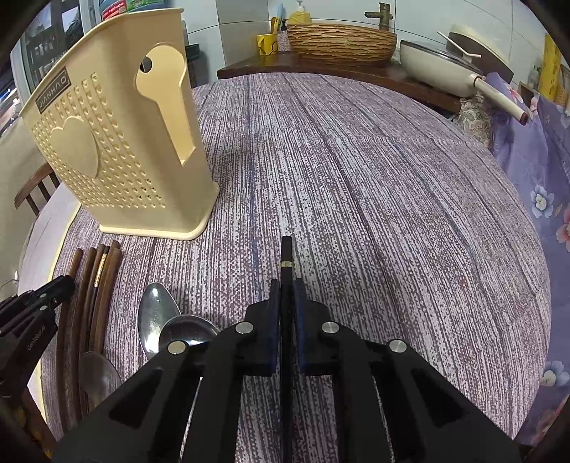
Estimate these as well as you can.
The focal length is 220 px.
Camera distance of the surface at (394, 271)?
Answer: around 130 millimeters
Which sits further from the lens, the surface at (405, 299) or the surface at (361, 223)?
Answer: the surface at (361, 223)
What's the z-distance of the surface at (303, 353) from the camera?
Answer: around 68 millimeters
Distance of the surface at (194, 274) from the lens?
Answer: around 137 millimeters
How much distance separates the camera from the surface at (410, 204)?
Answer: around 164 millimeters
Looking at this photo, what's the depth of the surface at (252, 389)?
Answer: around 93 millimeters
